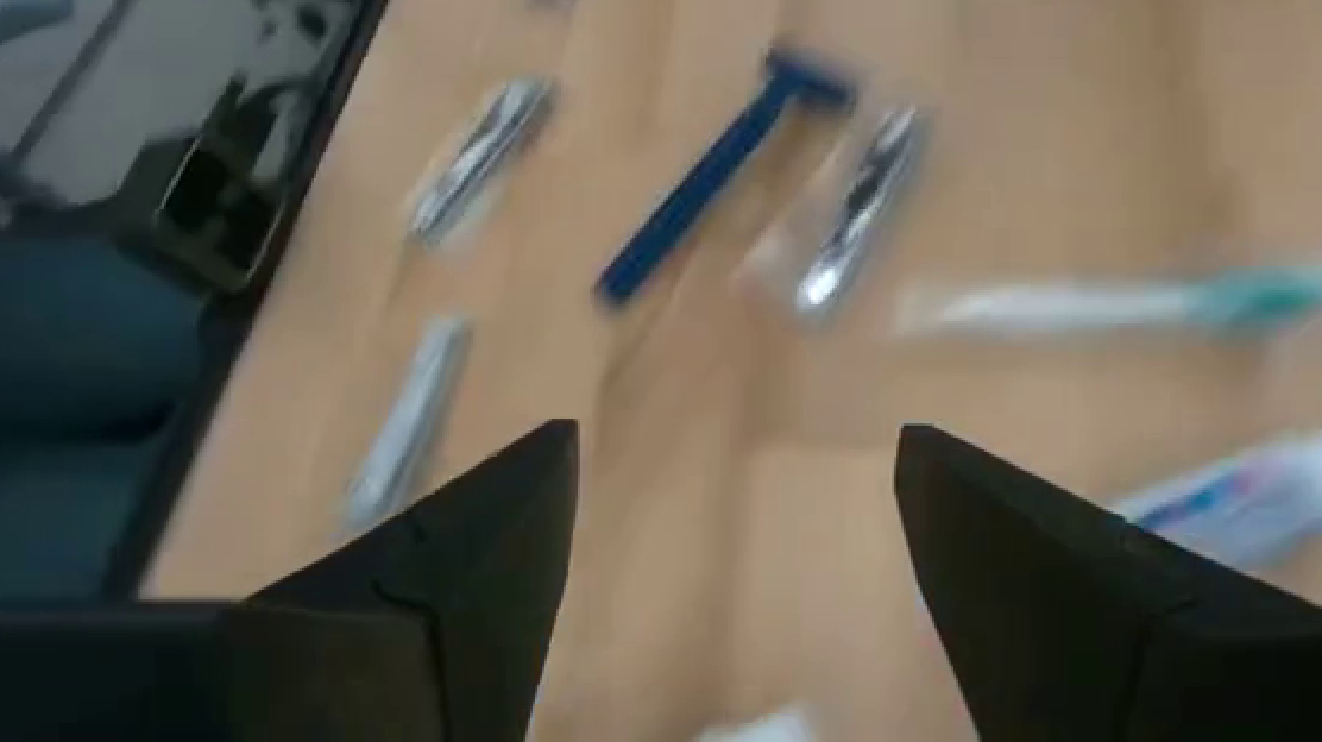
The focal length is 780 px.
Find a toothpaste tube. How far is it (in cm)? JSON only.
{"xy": [1239, 512], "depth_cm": 17.1}
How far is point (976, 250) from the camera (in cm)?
23.7
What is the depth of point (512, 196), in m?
0.29
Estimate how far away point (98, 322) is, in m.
0.31
